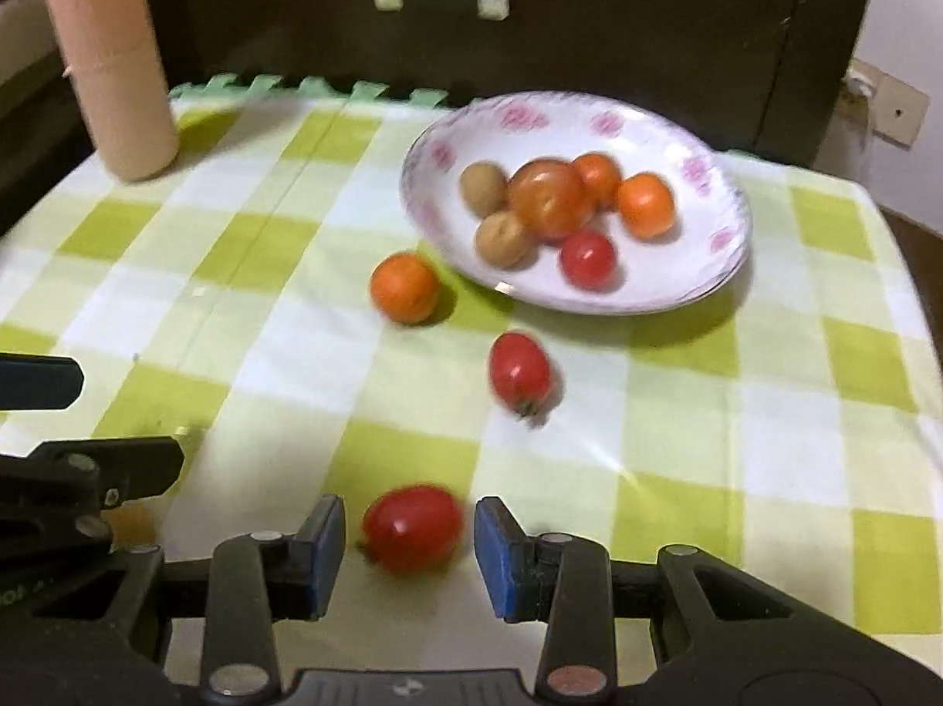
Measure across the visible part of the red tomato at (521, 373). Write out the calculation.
Real span ~ 2.7 cm
Opposite edges: (492, 392), (549, 356)
Span in the image = sqrt((549 - 492)**2 + (392 - 356)**2) = 67 px
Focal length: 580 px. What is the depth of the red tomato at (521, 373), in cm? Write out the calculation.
Depth = focal length * real span / span in the image = 580 * 2.7 / 67 = 23.4 cm
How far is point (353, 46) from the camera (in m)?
0.380
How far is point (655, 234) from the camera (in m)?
0.269
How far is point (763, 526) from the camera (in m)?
0.194
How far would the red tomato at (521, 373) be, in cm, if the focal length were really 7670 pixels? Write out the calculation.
Depth = focal length * real span / span in the image = 7670 * 2.7 / 67 = 309.1 cm
